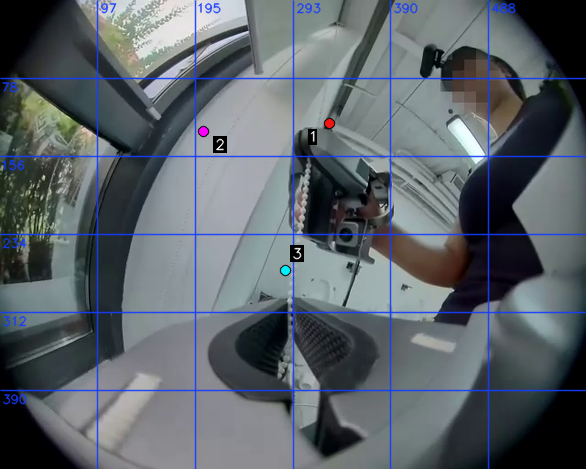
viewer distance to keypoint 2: 0.7 ft
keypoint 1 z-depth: 4.8 ft
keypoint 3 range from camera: 5.5 ft
